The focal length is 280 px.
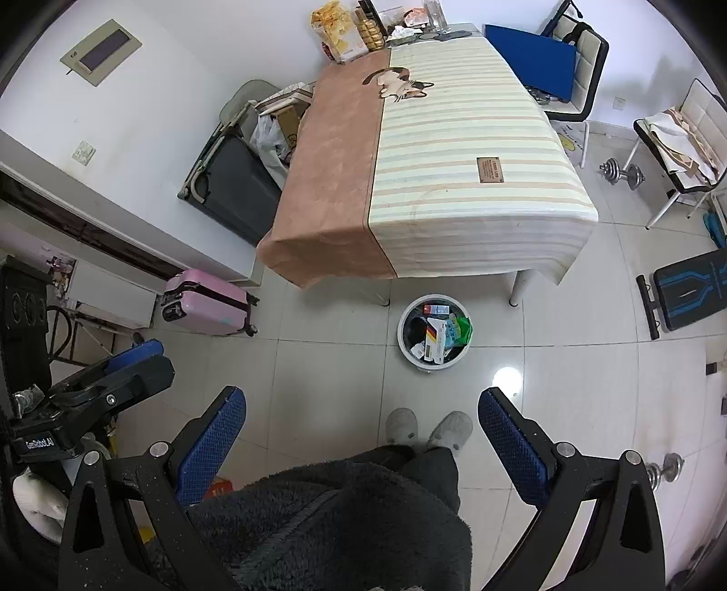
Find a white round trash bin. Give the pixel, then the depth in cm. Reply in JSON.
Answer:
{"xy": [403, 346], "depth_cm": 86.2}

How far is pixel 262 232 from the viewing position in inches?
53.05

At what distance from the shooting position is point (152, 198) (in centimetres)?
84.9

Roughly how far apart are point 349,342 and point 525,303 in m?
0.749

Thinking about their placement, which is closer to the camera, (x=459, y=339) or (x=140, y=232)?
(x=459, y=339)

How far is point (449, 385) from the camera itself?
3.285 ft

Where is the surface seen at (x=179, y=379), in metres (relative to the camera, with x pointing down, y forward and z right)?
(0.473, 1.588, -1.233)

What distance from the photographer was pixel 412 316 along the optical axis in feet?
2.955

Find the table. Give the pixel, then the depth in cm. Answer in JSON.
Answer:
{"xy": [336, 182], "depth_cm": 57.2}

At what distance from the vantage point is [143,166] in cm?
77.3

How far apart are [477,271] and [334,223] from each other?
0.359 m

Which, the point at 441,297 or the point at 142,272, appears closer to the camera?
the point at 441,297

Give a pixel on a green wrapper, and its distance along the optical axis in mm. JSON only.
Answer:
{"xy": [465, 331], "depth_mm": 772}

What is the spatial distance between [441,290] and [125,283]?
2.296 m

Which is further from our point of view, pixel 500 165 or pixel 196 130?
pixel 196 130

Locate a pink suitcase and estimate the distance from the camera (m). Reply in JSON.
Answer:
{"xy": [209, 303], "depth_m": 1.145}

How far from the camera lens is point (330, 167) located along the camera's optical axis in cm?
59.6

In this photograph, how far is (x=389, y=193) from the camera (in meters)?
0.509

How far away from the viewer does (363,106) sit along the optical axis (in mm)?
637

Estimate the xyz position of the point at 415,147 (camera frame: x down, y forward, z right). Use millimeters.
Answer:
(-349, 522, 118)

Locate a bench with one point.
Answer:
[691,287]

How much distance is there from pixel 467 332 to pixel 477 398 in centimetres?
34.6
